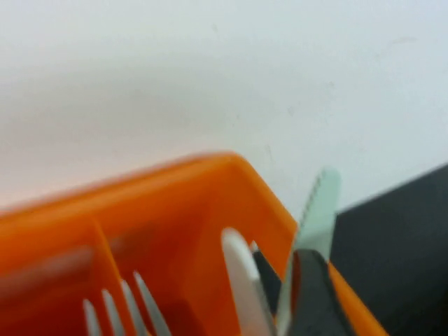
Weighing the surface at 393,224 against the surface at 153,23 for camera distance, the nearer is the surface at 153,23.
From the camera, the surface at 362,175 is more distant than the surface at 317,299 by 36.1 cm.
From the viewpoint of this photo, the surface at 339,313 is 8.0 cm away.
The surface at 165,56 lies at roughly 23.5 cm from the camera.
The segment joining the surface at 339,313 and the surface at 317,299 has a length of 0.5 cm.
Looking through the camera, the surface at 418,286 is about 39.9 cm away.
